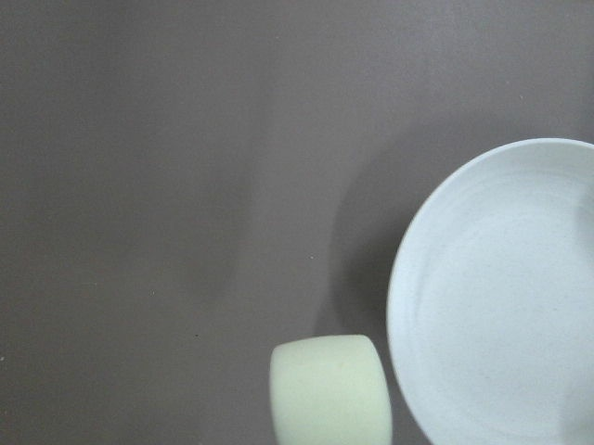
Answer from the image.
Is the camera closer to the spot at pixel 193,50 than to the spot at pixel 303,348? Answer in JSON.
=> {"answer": false}
